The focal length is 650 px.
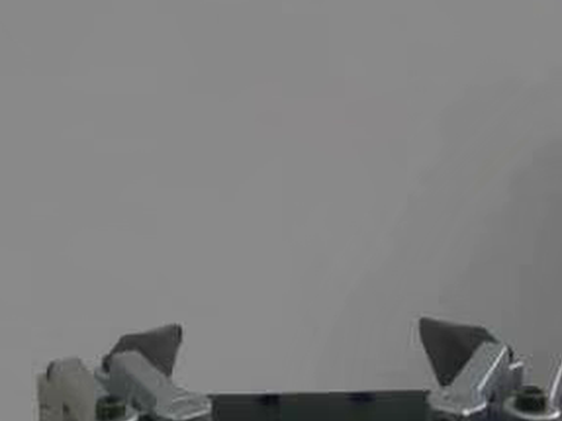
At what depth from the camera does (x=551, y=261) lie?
1.892ft

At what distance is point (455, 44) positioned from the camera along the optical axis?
567mm

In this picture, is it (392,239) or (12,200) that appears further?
(392,239)

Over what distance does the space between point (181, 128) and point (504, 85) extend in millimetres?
292

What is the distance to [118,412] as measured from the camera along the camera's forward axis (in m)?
0.144

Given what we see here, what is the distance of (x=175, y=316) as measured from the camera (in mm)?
500

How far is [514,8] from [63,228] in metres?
0.436

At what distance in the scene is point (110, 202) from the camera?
493mm

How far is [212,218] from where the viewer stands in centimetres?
51.0

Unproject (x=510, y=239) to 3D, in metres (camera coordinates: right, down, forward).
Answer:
(0.203, 0.026, 0.569)

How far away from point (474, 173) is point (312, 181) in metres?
0.149

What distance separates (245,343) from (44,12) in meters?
0.298

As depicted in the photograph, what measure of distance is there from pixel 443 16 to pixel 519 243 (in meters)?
0.212

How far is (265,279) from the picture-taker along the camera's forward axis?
517 mm

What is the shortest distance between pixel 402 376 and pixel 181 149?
0.853 feet

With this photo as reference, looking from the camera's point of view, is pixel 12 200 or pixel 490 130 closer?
pixel 12 200

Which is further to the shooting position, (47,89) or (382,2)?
(382,2)

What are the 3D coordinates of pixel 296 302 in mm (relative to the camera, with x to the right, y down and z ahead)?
(13, 74, 522)

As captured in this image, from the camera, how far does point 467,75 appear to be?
568mm

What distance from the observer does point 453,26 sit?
0.567 metres

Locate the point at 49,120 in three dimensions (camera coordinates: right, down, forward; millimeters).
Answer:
(-174, -68, 486)
